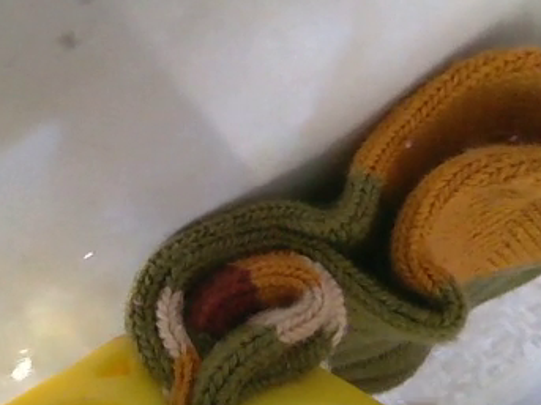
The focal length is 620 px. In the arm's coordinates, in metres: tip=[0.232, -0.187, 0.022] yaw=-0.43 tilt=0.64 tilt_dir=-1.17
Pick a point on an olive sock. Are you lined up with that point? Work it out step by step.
Olive sock: pixel (486, 180)
Spot straight below the gripper: (161, 315)
Gap right in the picture ~ 0.044 m
Gap up in the picture ~ 0.026 m
Picture right, in the arm's axes = (cos(yaw), sin(yaw)) = (cos(-0.43), sin(-0.43)) = (0.909, -0.417)
Picture up, in the arm's axes = (-sin(yaw), cos(yaw)) = (0.417, 0.909)
Move = gap right * picture right + gap up * picture up = 0.044 * (0.909, -0.417) + 0.026 * (0.417, 0.909) = (0.051, 0.005) m
Goal = tip + move = (0.232, -0.187) + (0.051, 0.005) = (0.283, -0.182) m
Distance to move = sqrt(0.051**2 + 0.005**2) = 0.051 m
Lined up (within 0.02 m)? 0.051 >= 0.02, so no
